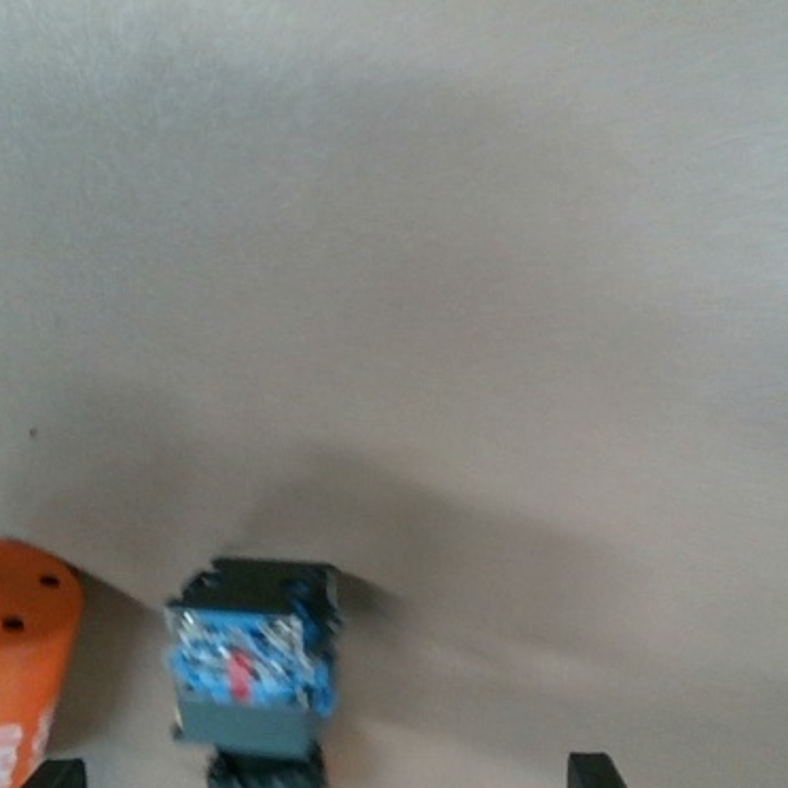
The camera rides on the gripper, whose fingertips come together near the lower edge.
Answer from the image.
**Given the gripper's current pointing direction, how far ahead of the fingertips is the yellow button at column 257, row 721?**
about 3.1cm

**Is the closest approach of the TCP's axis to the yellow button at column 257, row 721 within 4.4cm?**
yep

